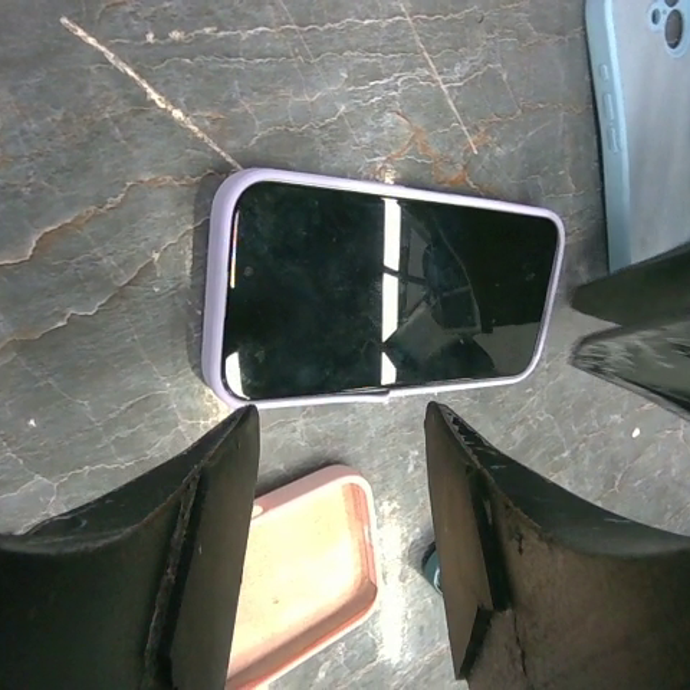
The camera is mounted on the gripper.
[request] Would the fingertips overshoot the blue case @ (657,89) if the gripper advanced 9 inches?
[reply] Yes.
[request] If someone slid the phone @ (354,291) over to the blue case @ (657,89), would it travel up or down in the frame?
[reply] Up.
[request] Based on this photo, does the blue case @ (657,89) appear left of the end effector?
[reply] No.
[request] Locate the phone @ (354,291) first; is the blue case @ (657,89) on its left or right side in the image?
[reply] Right.
